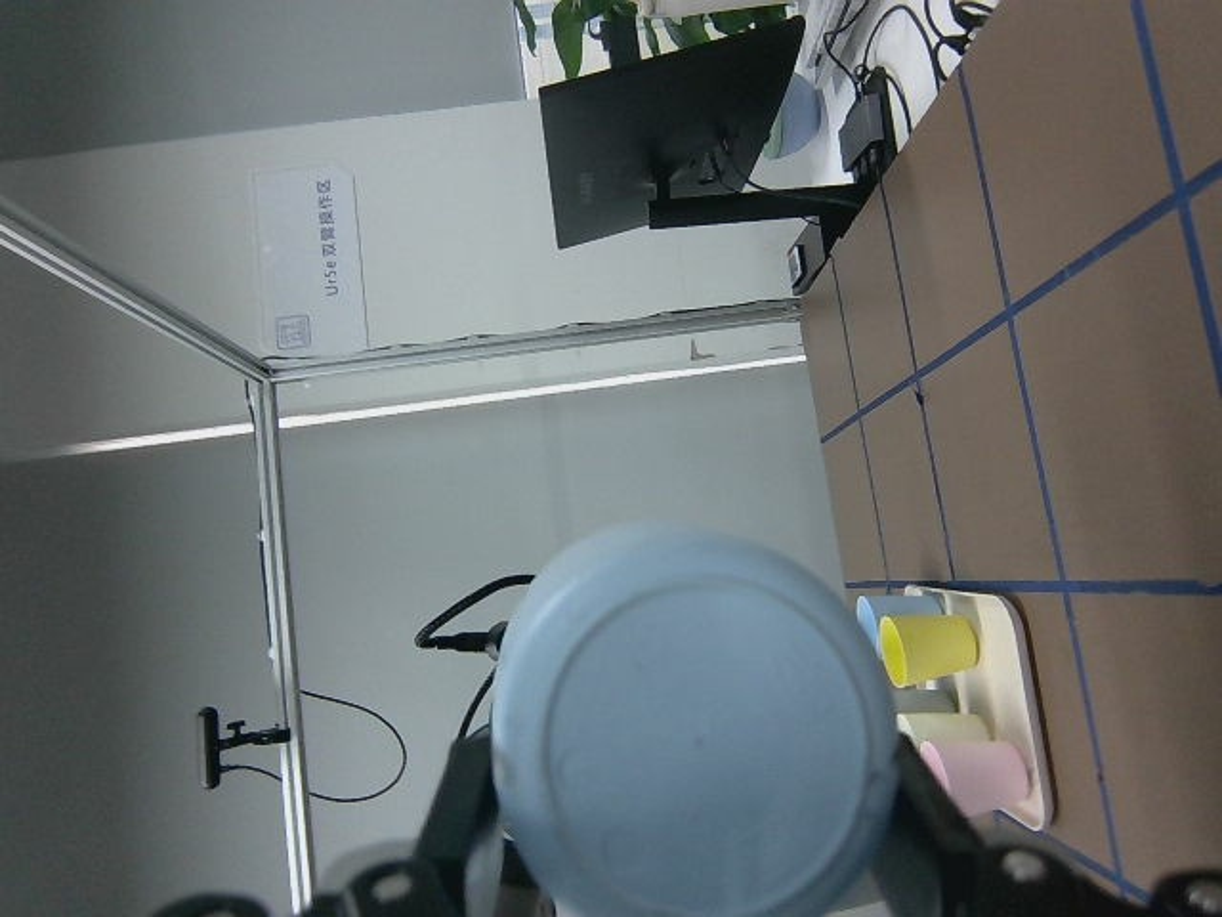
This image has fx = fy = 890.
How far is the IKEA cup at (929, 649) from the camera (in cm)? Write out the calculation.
Physical size ~ 6.5 cm
Edge pixels: (929, 616), (929, 679)
Size in pixels = 679 - 616 = 63 px
Distance from the camera = focal length * physical size / size in pixels = 890 * 6.5 / 63 = 91.8 cm
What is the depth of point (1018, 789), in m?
0.84
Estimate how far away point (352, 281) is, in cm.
269.6
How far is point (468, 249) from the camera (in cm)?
272.0
